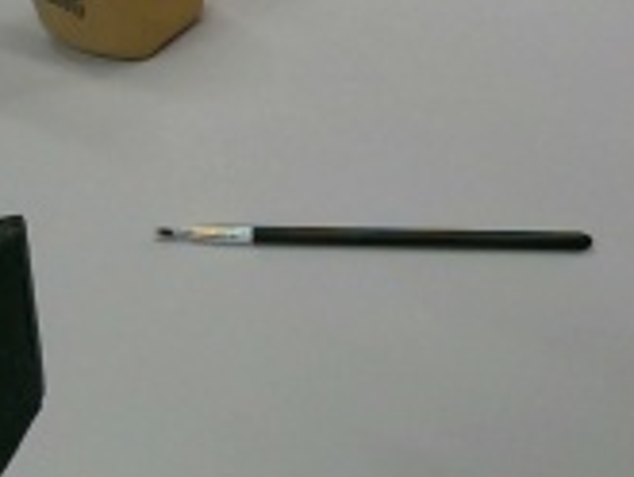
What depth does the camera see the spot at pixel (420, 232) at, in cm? Approx. 28.3 centimeters
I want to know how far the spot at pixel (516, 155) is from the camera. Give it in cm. Approx. 31.1 centimeters
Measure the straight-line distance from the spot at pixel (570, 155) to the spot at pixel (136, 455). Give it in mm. Approx. 185 millimeters
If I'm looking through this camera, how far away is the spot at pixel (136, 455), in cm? Approx. 23.7 centimeters
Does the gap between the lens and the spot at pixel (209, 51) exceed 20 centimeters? Yes
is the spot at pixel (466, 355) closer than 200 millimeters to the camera No
